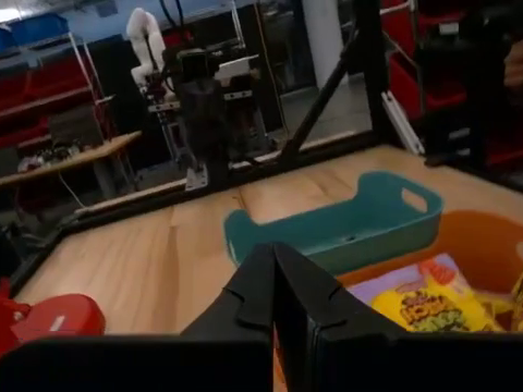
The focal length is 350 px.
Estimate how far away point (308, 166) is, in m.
0.76
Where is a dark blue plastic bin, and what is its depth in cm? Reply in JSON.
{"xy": [41, 27], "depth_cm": 324.4}
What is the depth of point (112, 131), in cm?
351.8
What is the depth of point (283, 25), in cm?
421.0
